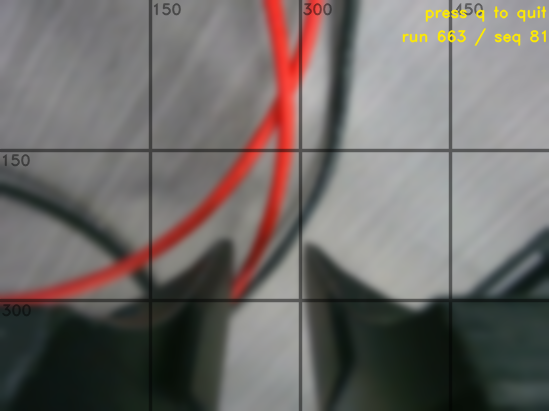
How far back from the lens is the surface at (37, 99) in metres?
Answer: ~0.138 m.
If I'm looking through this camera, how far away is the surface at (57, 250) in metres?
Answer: ~0.169 m.
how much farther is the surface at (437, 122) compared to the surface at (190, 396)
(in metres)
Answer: ~0.096 m.
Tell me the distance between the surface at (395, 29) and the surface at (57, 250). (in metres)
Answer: ~0.192 m.
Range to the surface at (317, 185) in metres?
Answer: ~0.169 m.
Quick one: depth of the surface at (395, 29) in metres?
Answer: ~0.146 m.
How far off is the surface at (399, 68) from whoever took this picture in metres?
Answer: ~0.154 m.
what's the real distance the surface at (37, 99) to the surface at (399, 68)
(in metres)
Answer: ~0.158 m.
